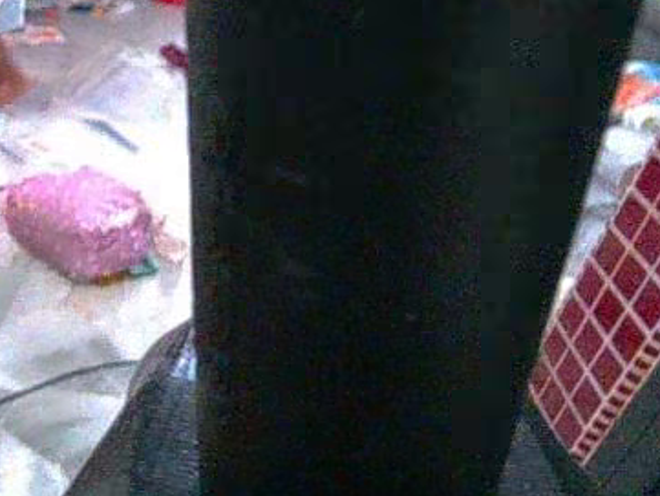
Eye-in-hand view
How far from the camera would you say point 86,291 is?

1.33 m

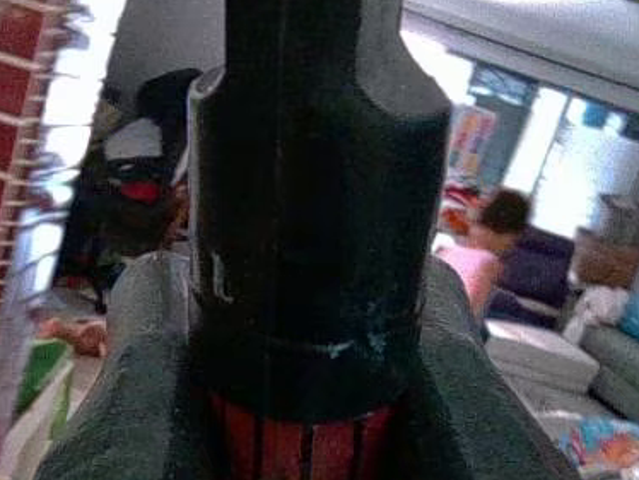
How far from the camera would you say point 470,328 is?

0.08 m

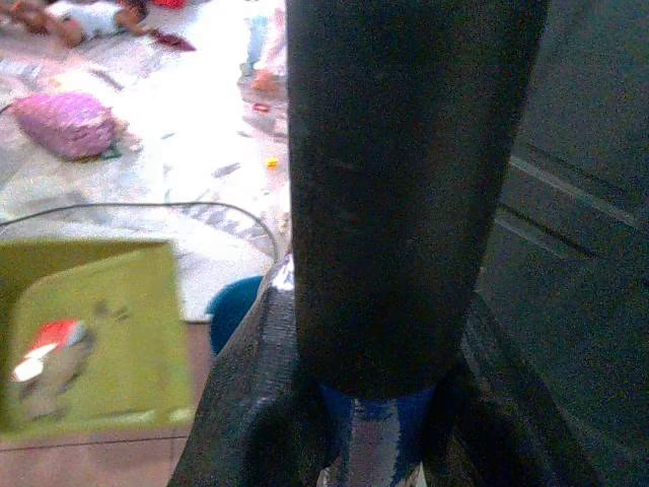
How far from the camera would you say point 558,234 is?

0.73 m

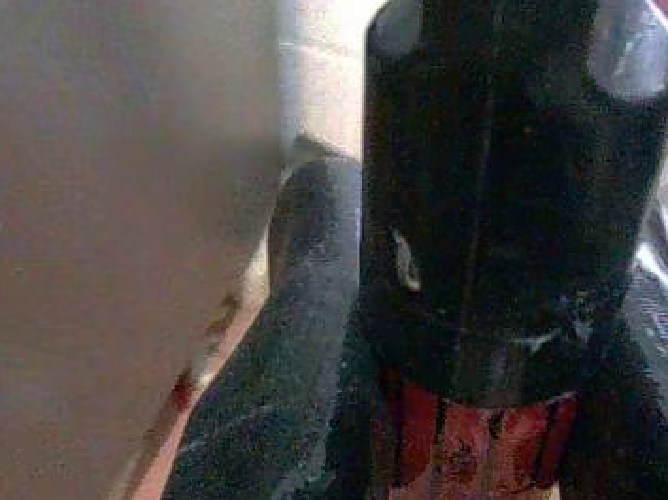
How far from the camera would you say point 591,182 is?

0.05 m

